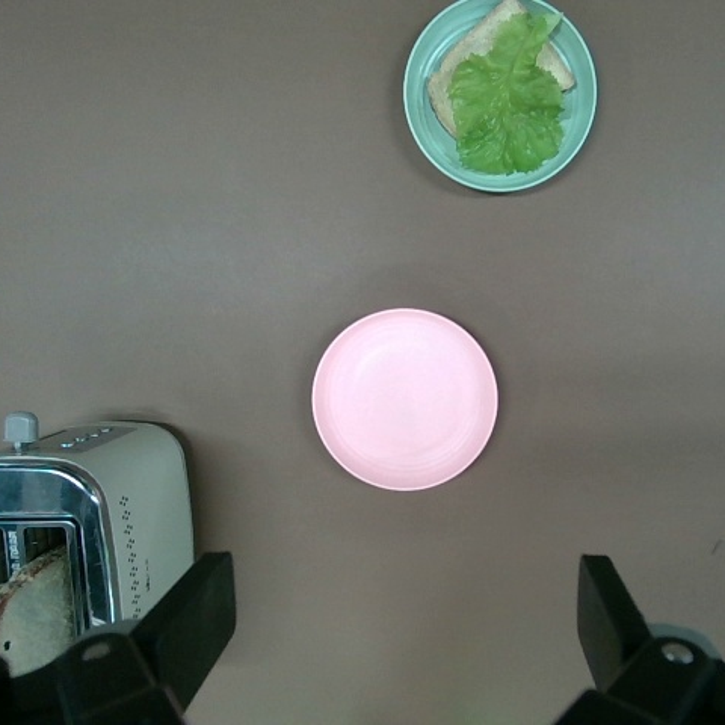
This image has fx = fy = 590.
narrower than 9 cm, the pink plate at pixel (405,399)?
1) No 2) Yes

1

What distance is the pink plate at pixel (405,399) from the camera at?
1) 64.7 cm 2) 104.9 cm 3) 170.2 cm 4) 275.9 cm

1

